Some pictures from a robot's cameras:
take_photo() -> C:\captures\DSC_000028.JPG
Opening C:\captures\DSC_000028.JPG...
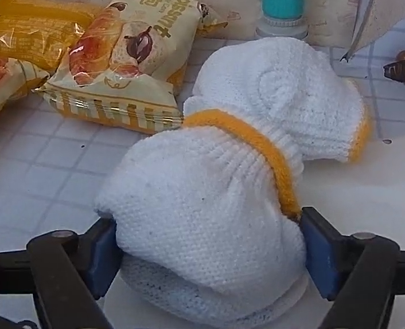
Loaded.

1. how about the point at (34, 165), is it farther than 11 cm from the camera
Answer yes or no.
Yes.
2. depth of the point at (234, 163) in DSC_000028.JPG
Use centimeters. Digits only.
12.5
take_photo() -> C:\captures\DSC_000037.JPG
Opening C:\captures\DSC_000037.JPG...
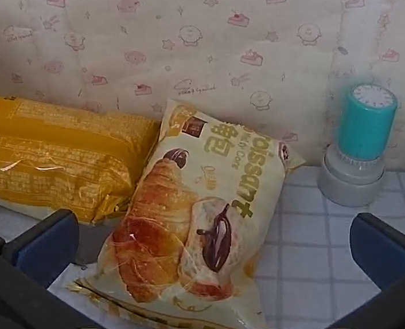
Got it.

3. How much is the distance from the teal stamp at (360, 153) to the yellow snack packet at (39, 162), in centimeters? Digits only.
15.8
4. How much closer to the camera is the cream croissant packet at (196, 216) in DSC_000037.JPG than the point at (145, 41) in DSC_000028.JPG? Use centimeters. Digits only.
5.3
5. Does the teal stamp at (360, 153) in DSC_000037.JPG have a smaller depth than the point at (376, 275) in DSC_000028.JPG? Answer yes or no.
No.
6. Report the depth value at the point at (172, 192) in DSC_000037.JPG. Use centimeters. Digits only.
16.9
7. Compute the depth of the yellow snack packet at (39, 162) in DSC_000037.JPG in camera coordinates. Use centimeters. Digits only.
19.4
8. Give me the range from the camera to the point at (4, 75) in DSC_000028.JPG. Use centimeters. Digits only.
21.8
